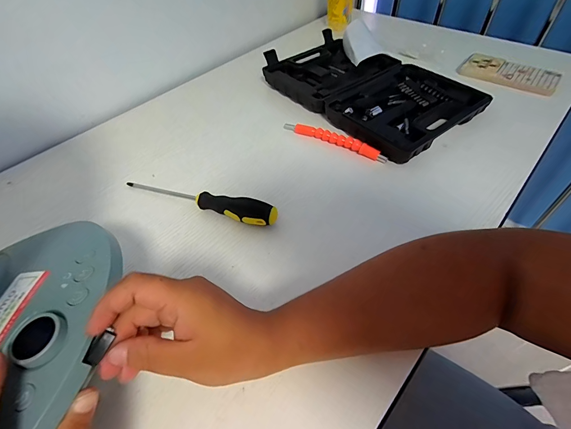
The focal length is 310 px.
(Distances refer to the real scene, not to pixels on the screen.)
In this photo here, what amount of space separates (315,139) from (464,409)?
417 millimetres

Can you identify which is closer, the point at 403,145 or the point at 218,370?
the point at 218,370

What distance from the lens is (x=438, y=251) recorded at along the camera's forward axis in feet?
0.83

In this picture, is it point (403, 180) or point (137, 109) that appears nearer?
point (403, 180)

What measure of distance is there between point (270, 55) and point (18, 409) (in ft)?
1.98

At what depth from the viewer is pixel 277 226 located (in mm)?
379

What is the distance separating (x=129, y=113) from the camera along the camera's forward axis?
0.57 meters

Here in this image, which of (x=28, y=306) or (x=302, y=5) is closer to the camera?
(x=28, y=306)

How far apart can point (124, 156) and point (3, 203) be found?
0.551 feet

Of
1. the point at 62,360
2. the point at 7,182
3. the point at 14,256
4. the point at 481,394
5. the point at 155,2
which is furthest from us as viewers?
the point at 155,2

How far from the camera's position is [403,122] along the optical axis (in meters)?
0.48

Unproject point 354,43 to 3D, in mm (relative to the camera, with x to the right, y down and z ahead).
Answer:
(136, -336, 617)

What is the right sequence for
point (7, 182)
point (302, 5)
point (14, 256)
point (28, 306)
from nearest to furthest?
point (28, 306) → point (14, 256) → point (7, 182) → point (302, 5)

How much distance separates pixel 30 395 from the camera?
0.588 ft

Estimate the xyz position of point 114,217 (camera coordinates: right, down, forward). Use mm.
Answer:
(-223, 4, 408)

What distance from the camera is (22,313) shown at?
21.6 cm

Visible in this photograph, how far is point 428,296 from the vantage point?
235 mm

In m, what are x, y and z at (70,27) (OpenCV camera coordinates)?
(-0.755, -0.657, 1.099)

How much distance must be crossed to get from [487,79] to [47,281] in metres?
0.72

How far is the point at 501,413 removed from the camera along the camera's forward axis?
393mm

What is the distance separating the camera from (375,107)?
1.652ft

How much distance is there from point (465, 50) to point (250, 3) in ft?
2.24
